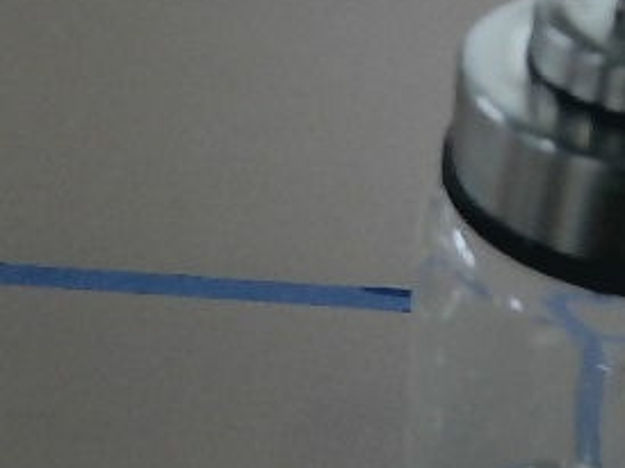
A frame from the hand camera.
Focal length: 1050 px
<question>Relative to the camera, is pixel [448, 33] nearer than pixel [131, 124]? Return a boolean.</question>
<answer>False</answer>
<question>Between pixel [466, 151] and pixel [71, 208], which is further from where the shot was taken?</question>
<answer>pixel [71, 208]</answer>
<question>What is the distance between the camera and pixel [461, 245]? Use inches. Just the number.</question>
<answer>5.6</answer>
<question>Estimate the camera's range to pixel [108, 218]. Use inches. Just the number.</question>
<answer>14.9</answer>
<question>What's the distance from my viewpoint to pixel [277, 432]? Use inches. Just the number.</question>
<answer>11.8</answer>
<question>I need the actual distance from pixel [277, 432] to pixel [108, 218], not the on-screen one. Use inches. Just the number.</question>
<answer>4.6</answer>
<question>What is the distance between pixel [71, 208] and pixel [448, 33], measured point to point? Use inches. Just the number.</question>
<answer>7.9</answer>
